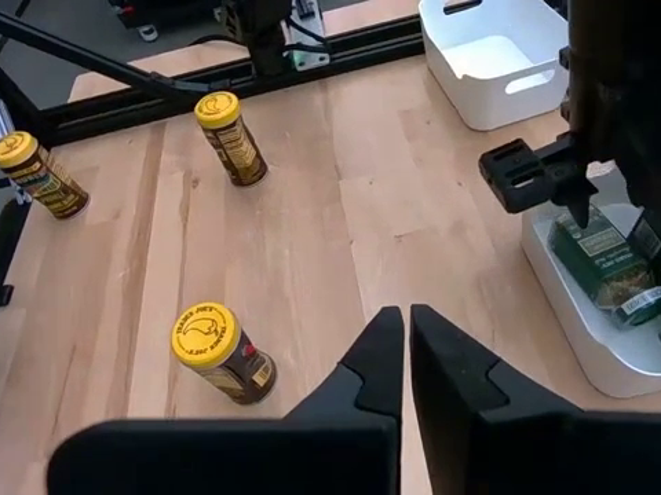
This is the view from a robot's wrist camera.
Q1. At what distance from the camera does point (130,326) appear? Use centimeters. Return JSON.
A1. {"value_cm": 47.8}

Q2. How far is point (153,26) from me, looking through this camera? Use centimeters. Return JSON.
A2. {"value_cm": 251.4}

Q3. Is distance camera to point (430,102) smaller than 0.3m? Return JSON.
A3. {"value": false}

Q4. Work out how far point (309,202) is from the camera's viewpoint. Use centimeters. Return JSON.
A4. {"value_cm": 52.4}

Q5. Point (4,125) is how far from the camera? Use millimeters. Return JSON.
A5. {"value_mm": 621}

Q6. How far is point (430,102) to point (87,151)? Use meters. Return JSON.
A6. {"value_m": 0.500}

